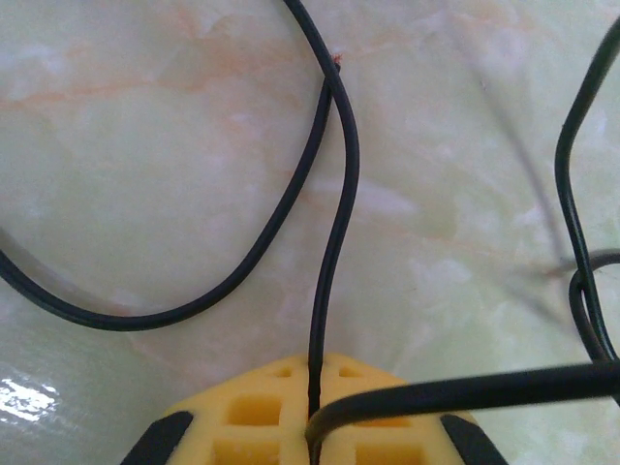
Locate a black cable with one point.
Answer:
(353, 160)

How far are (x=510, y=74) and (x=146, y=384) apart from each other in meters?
0.129

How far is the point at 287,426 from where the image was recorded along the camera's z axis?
0.061 meters

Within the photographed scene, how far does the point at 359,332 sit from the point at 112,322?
5.9 centimetres

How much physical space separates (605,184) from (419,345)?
81mm

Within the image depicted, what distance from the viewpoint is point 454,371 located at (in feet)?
0.346

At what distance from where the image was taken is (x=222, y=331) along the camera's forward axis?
9.0 cm

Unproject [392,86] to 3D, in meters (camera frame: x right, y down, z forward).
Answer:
(0.022, -0.039, 0.102)

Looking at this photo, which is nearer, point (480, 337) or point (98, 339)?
point (98, 339)

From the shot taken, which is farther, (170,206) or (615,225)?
(615,225)

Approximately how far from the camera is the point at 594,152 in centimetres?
11.9

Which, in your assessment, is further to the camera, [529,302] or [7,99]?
[529,302]

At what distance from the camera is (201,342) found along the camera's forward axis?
0.089 m

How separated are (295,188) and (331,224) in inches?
0.51

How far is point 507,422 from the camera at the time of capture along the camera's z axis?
0.110m

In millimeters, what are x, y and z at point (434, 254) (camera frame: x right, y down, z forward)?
(34, 6, 104)

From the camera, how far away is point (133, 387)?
0.085 meters

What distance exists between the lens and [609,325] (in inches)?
4.70
